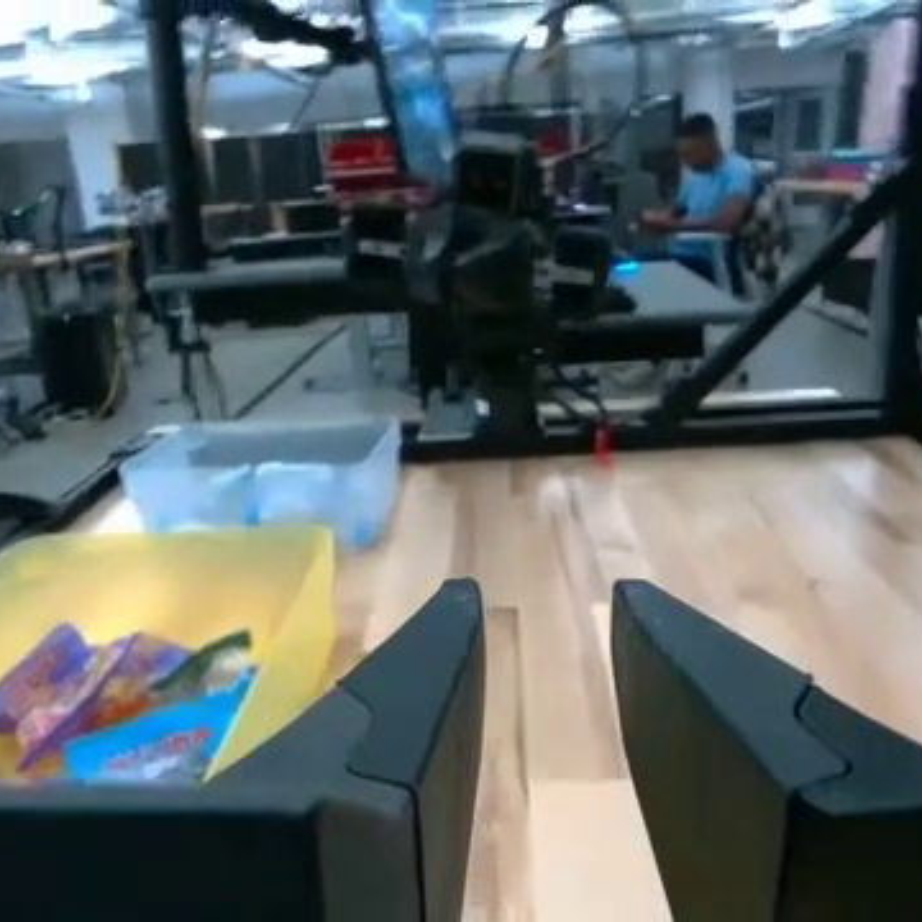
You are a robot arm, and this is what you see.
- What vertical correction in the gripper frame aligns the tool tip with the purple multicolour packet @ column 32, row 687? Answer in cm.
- 18.5 cm down
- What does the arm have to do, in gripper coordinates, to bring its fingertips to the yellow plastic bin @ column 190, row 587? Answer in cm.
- 17.4 cm left, then 17.1 cm down, then 32.7 cm forward
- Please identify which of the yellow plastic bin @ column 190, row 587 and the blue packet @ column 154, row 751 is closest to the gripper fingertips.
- the blue packet
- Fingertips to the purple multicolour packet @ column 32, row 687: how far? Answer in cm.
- 38.5 cm
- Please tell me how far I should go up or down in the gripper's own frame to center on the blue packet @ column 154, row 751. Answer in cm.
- 17.4 cm down
